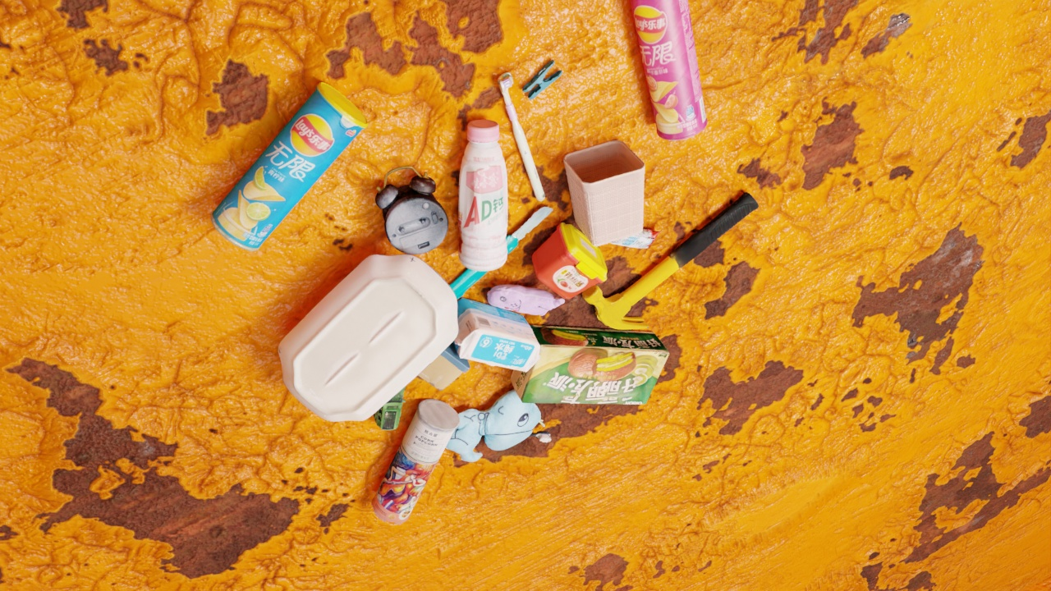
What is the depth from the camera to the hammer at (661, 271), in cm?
118.0
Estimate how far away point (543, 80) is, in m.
0.95
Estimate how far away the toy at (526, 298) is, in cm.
111.7
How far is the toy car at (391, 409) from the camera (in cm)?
116.1
